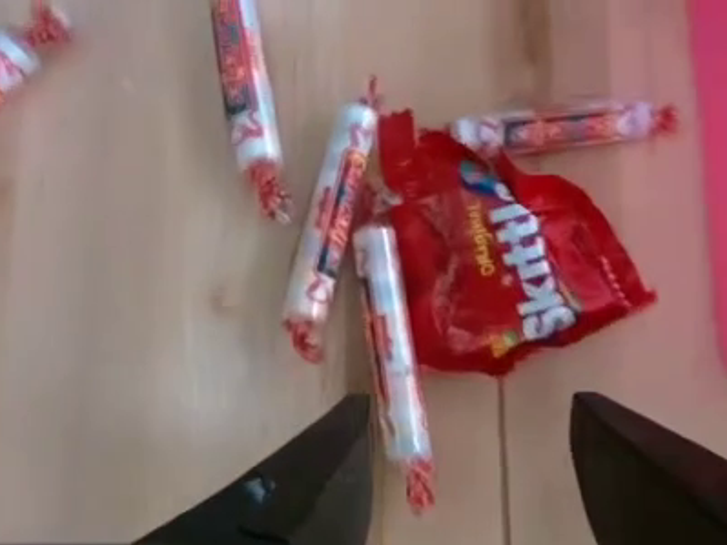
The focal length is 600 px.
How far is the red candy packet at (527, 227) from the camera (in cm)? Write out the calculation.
Real size ≈ 5.8 cm
Edges: (400, 253), (602, 213)
Size in pixels = √((602 − 400)² + (253 − 213)²) = 206 px
Distance = focal length × real size / size in pixels = 600 × 5.8 / 206 = 16.9 cm
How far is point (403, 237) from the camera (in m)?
0.164
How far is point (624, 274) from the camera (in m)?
0.168
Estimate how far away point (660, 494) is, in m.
0.078
